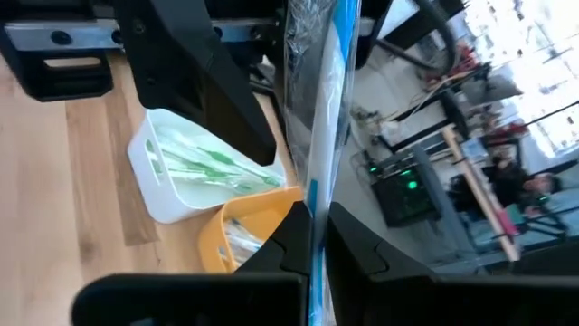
Estimate the distance that separates the surface at (536, 27) and the wrapped toothbrush at (314, 194). (Unit: m)
Answer: ~4.70 metres
Estimate the distance that separates the surface at (215, 209) and the surface at (546, 225). (Unit: m)
Answer: ~3.73 metres
Estimate the distance that separates the surface at (444, 113) and the surface at (435, 269). (Unit: m)
Answer: ~1.79 metres
Estimate the distance that separates the surface at (504, 147) and the surface at (55, 46). (Unit: m)
Answer: ~3.93 metres
The wrapped toothbrush at (314, 194) is how far from the camera in m?
Answer: ~0.10 metres
the surface at (444, 113) or the surface at (215, 209) nearer to camera
Answer: the surface at (215, 209)
